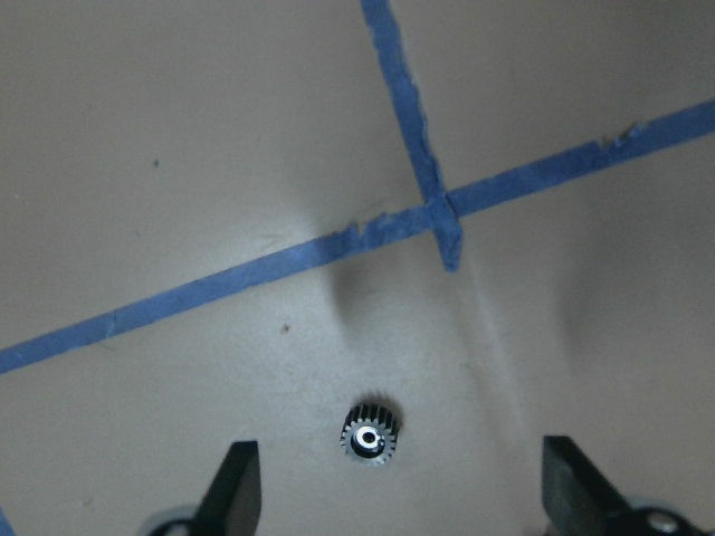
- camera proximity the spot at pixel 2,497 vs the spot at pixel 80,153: spot at pixel 80,153
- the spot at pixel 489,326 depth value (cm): 19.0
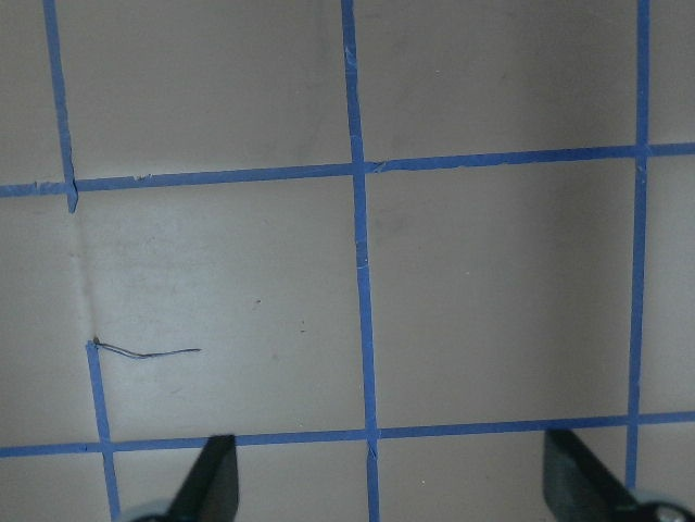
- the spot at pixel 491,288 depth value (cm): 44.2
